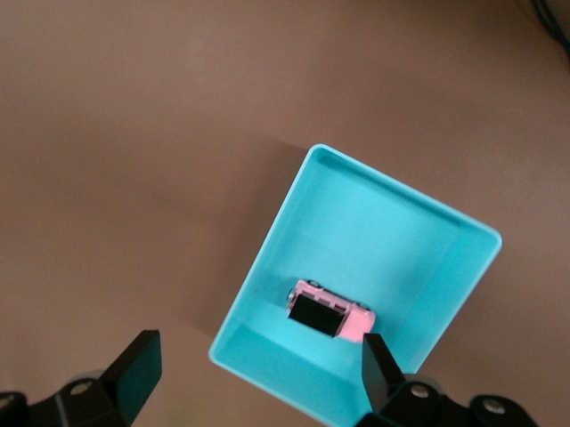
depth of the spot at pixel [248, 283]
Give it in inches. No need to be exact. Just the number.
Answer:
18
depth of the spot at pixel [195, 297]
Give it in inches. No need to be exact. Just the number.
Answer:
22
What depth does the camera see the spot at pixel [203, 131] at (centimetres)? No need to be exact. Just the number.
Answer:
51
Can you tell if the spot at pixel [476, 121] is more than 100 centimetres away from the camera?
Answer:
No.
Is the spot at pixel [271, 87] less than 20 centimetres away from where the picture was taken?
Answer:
No.
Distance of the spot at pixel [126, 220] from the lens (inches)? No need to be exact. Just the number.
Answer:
22
